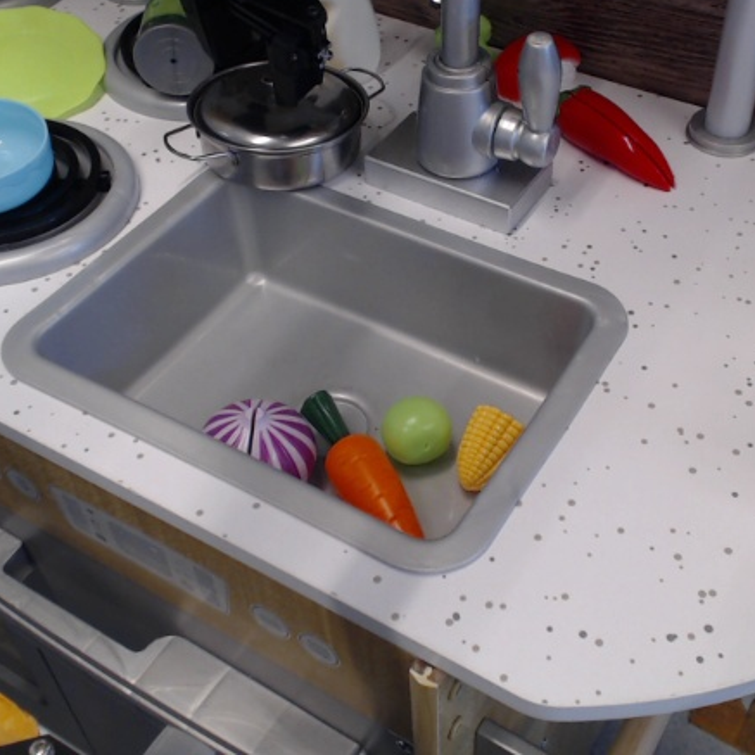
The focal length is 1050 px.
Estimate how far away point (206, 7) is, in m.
0.536
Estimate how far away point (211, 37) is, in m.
0.552
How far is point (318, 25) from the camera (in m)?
0.487
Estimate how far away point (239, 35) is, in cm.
57.0
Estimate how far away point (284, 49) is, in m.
0.501
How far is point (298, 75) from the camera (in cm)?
51.7
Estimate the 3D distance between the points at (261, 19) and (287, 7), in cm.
2.7
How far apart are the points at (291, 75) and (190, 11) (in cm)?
7.0
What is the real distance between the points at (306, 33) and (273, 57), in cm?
2.2
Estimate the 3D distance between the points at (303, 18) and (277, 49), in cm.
2.3
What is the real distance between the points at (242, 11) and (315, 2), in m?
0.048
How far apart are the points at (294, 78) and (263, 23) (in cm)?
3.1
